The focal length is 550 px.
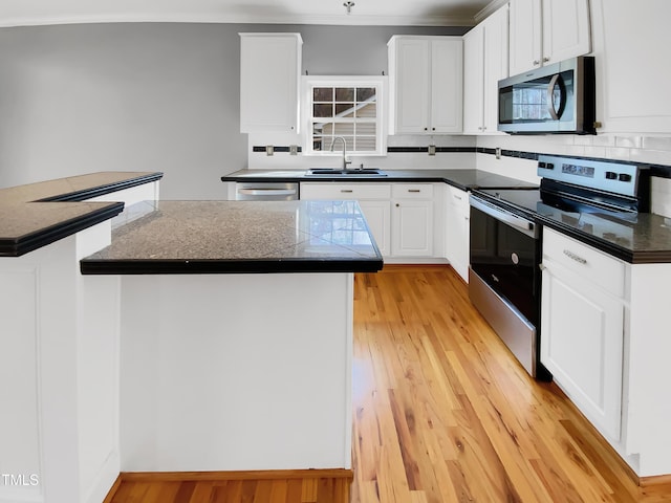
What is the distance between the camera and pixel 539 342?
2672 millimetres

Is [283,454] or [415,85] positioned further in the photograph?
[415,85]

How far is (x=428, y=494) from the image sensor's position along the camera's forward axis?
6.03 feet

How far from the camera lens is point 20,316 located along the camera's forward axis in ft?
5.08

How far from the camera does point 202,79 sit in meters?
5.48

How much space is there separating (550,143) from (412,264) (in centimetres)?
184

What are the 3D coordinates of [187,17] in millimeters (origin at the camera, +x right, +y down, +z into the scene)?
(-1442, -2278, 5348)

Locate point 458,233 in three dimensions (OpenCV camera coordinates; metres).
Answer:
(1.01, -0.15, 4.52)

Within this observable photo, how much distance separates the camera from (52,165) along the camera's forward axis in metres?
5.69

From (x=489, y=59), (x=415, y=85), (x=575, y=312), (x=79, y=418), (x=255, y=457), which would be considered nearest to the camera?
(x=79, y=418)

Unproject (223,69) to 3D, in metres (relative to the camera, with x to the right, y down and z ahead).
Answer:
(-1.11, -1.80, 5.46)

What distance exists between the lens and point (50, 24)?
5512 mm

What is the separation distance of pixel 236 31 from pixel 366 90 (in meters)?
1.41

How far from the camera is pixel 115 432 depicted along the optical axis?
1.86 metres

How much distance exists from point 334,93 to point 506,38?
2.11 meters

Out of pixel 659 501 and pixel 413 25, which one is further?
pixel 413 25

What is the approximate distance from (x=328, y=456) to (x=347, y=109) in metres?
4.32

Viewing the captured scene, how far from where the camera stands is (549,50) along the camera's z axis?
3104 mm

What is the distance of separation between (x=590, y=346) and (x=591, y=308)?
147 mm

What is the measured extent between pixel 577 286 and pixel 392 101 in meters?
3.45

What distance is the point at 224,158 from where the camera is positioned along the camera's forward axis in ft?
18.3

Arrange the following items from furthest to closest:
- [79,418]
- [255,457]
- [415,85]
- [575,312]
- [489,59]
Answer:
[415,85] → [489,59] → [575,312] → [255,457] → [79,418]
